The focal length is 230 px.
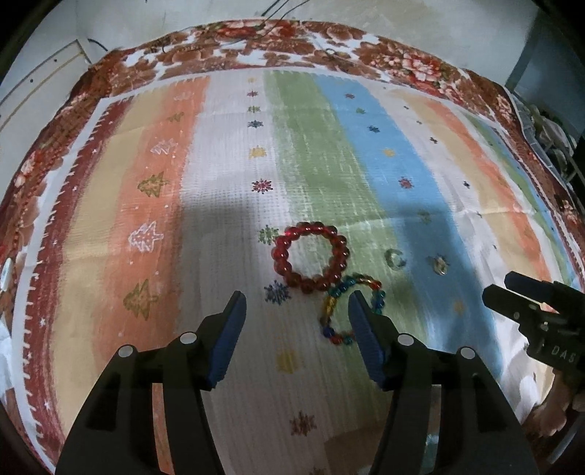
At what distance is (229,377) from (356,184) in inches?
9.67

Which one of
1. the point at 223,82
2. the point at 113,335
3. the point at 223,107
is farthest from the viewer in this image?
the point at 223,82

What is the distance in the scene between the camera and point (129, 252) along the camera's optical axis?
0.186m

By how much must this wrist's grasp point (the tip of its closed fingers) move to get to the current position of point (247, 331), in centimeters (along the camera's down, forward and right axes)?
(3.9, 3.9, -4.0)

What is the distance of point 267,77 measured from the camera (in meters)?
0.381

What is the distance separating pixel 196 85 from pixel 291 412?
543 millimetres

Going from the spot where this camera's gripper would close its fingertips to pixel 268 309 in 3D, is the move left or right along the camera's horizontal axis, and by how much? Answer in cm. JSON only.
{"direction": "left", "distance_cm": 2.4}

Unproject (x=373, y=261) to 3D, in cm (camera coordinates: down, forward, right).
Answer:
(2.0, 21.6, 7.7)

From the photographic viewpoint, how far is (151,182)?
22.8cm

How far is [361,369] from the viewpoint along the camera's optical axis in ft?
0.535

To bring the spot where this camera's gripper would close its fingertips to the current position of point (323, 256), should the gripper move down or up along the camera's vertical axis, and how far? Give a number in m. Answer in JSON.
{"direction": "up", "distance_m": 0.021}

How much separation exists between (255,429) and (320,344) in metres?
0.092

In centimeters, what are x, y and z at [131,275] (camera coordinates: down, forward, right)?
(3.4, 17.6, -16.2)

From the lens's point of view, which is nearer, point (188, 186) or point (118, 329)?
point (118, 329)

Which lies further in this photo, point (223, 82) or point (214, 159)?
point (223, 82)

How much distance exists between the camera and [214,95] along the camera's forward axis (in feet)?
1.083

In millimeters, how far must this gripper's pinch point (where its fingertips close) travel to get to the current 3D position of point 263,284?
67

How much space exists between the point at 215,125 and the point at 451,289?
0.381 meters

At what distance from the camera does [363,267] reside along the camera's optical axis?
21.1cm

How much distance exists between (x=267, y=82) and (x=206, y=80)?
0.445ft

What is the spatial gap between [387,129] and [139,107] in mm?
482

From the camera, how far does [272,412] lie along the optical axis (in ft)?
0.455

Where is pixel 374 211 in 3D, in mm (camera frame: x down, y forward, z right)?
(-34, 246, 90)

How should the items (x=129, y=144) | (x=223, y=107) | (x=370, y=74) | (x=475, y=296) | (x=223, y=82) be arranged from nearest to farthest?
(x=475, y=296) < (x=129, y=144) < (x=223, y=107) < (x=223, y=82) < (x=370, y=74)

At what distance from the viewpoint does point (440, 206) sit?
0.265 metres

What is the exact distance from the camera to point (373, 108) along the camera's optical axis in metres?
0.368

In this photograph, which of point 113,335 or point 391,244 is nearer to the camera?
point 113,335
